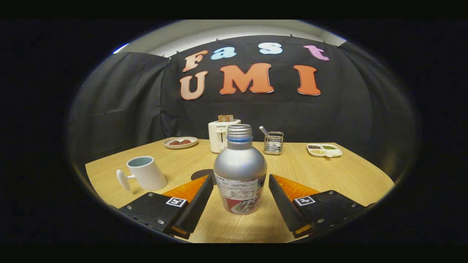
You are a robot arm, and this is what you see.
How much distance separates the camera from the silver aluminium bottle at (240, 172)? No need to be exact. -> 13 cm
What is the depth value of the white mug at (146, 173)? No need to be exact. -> 19 cm
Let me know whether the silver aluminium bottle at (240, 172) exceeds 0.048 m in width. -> yes
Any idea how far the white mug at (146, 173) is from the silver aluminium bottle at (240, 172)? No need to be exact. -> 21 cm
